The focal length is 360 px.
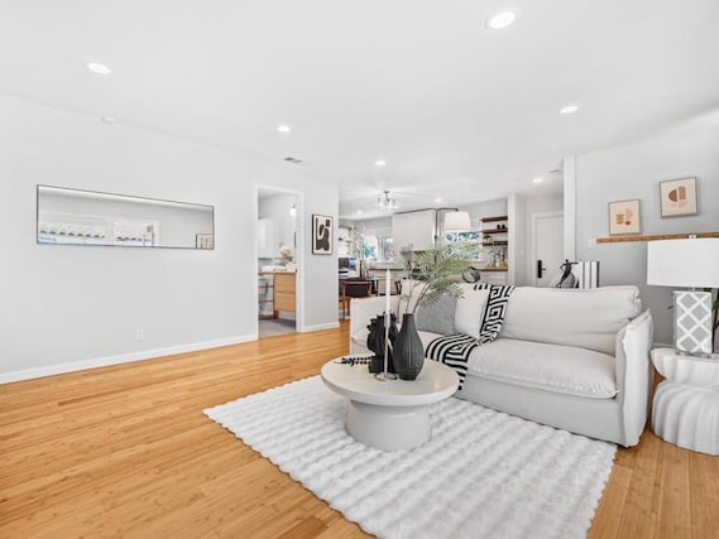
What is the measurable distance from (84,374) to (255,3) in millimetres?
3350

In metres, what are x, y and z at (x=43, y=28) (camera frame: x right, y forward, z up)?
(-1.89, 2.08, 1.44)

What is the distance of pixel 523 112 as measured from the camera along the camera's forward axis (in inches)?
135

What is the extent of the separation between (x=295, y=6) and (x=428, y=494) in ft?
8.28

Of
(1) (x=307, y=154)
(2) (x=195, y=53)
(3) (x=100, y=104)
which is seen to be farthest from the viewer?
(1) (x=307, y=154)

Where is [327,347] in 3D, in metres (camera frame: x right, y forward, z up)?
(-0.38, 4.30, -0.94)

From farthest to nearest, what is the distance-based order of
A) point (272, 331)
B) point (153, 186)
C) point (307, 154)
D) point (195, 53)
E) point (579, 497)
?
point (272, 331)
point (307, 154)
point (153, 186)
point (195, 53)
point (579, 497)

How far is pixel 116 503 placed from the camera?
149 centimetres

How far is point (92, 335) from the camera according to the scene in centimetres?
340

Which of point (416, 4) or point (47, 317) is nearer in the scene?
point (416, 4)

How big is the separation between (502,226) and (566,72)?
569cm

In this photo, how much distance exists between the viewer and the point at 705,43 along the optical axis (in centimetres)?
244

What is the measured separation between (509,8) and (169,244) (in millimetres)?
3681

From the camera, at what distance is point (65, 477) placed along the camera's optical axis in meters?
1.66

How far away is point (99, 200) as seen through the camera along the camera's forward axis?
11.3ft

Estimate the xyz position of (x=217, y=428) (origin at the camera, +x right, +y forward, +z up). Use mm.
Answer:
(-868, 2173, -973)

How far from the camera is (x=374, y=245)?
35.6 feet

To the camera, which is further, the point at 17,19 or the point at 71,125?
the point at 71,125

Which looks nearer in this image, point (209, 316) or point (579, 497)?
point (579, 497)

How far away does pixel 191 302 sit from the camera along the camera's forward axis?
4.11 metres

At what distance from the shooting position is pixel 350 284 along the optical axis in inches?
268

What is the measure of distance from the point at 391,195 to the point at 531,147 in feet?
10.6

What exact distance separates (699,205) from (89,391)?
603cm
